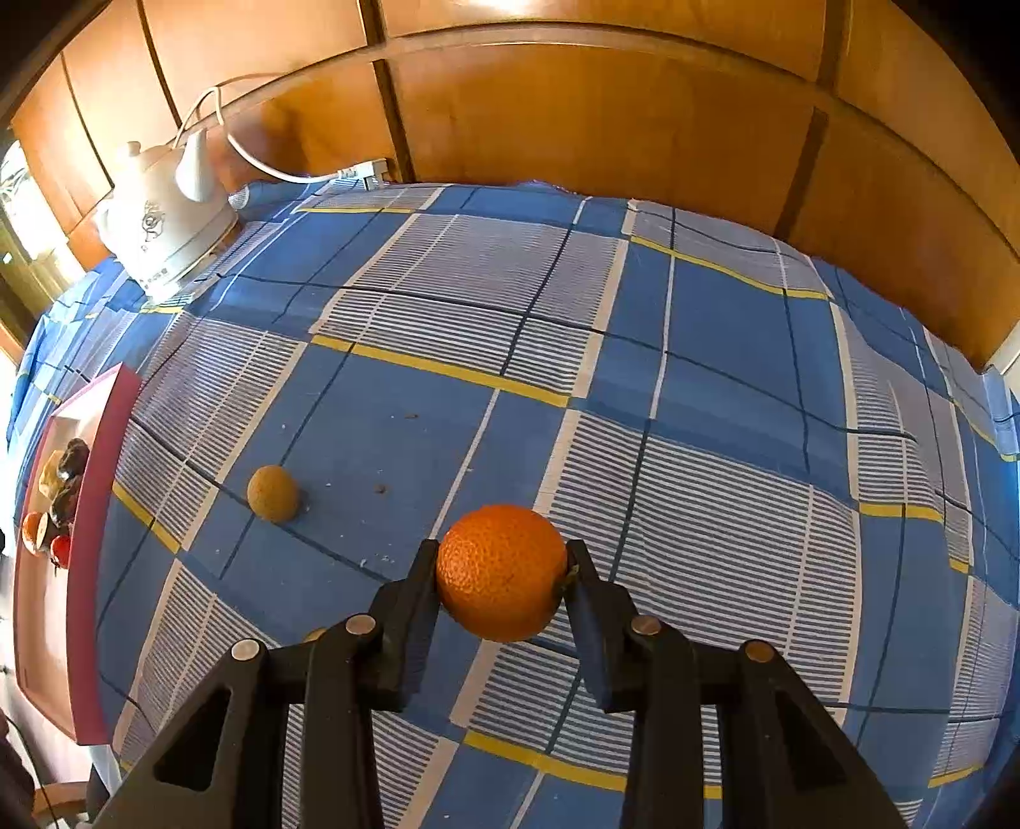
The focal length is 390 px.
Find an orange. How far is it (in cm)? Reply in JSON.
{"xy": [502, 571], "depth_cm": 9.5}
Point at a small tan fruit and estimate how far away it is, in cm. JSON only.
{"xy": [273, 493], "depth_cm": 15.8}
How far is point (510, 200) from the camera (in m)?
0.280
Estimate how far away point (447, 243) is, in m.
0.260
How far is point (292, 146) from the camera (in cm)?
31.8
